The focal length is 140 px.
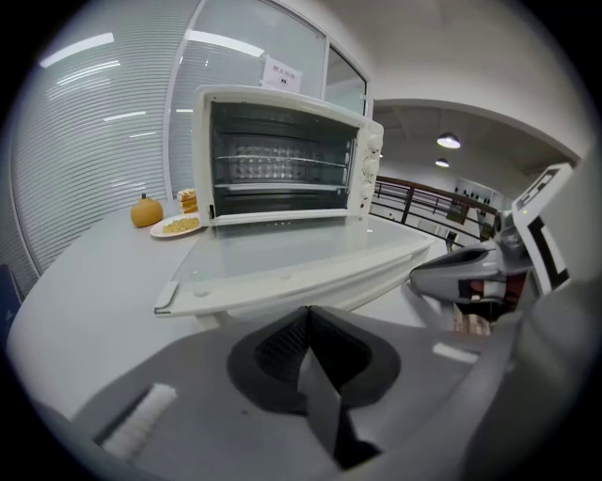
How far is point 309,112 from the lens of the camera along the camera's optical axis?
21.9 centimetres

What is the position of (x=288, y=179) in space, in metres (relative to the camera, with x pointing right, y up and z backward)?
(-0.049, 0.213, -0.492)

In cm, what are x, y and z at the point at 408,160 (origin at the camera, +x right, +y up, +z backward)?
(387.8, 284.1, -402.4)

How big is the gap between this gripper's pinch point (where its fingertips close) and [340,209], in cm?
28.6

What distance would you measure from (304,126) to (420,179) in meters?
6.156

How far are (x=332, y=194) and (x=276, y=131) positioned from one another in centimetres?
23.7

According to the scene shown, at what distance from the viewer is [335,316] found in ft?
0.272

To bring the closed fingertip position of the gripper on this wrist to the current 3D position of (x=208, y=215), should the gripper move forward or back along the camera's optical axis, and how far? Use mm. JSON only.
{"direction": "forward", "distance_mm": 119}

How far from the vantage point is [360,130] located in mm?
268

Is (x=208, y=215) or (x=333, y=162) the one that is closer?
(x=208, y=215)

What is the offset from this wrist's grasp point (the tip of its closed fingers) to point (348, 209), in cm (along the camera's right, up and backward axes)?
(11.4, 12.7, -24.6)

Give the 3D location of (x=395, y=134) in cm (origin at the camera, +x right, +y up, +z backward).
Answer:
(321.7, 356.3, -367.9)

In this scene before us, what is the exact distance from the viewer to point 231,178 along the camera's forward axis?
41.6 centimetres

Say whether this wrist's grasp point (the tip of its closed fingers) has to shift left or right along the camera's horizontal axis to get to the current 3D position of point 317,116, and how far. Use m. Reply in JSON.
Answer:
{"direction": "right", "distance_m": 0.024}

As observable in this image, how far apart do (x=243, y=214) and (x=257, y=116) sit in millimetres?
209

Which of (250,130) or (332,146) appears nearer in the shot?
(250,130)

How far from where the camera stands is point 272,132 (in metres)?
0.342

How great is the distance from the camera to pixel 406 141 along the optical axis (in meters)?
3.649

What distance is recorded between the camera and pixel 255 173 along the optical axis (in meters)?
0.439

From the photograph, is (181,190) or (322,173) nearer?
(322,173)

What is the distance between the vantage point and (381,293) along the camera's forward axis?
14.5 centimetres

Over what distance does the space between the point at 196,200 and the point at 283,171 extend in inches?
12.31

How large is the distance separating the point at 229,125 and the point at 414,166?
6.163m

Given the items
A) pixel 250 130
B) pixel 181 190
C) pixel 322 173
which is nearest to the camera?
pixel 250 130

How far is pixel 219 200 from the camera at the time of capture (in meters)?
0.250

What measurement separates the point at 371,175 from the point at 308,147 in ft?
0.852

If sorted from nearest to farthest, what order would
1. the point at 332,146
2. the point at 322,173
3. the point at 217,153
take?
the point at 217,153 → the point at 332,146 → the point at 322,173
